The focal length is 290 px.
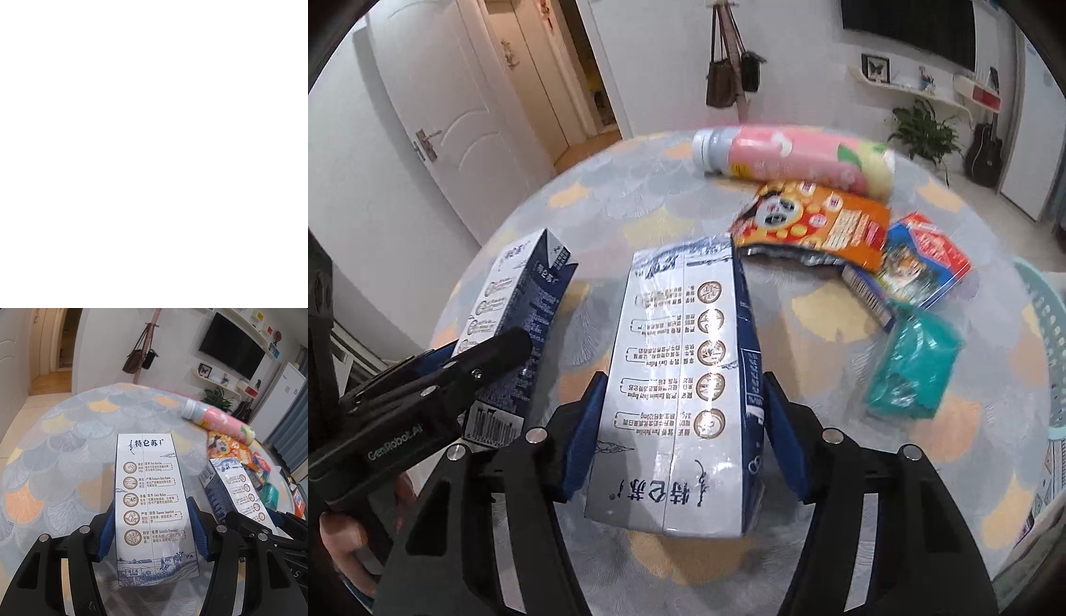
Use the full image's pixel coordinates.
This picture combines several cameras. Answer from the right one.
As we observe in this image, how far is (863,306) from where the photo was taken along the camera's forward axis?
0.151 metres

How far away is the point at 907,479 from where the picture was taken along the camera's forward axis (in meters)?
0.049

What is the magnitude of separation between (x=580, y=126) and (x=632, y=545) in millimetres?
3392

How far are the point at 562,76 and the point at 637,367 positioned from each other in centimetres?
329.0

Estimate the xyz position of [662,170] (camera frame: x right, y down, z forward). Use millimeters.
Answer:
(-25, -143, 278)

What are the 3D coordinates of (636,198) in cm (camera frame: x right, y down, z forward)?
(-4.7, -10.2, 25.7)

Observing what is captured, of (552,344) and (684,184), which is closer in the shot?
(552,344)

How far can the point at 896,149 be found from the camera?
1.341 m

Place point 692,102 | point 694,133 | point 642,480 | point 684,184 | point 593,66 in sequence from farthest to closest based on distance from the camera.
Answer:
point 593,66 > point 692,102 > point 694,133 > point 684,184 > point 642,480

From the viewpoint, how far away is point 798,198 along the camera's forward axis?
189mm

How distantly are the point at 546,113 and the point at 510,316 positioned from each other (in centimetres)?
318.3

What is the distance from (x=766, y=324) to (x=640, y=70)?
5.488 feet

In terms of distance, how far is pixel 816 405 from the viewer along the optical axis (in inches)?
5.03

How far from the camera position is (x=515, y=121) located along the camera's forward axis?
1.507m

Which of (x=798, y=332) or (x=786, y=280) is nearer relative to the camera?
(x=798, y=332)

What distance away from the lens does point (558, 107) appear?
7.545ft

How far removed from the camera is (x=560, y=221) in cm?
26.7
